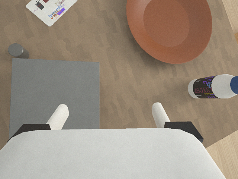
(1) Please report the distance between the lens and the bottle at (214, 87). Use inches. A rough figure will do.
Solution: Approx. 10 in.
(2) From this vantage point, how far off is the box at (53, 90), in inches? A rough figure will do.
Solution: Approx. 7 in.
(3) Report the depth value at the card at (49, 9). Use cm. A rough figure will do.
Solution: Approx. 25 cm.
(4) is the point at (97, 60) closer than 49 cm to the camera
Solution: Yep.
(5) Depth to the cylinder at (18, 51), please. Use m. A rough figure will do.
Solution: Approx. 0.22 m.
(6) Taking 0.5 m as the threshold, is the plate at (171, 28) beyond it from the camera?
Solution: Nope.
